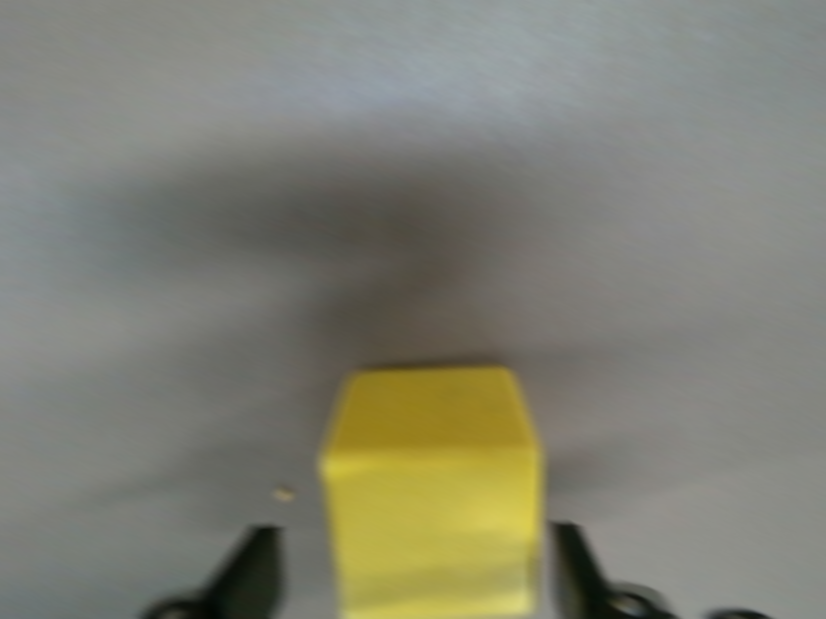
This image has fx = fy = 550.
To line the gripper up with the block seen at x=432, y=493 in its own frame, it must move 1 in up.
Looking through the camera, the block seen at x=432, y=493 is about 5 in away.
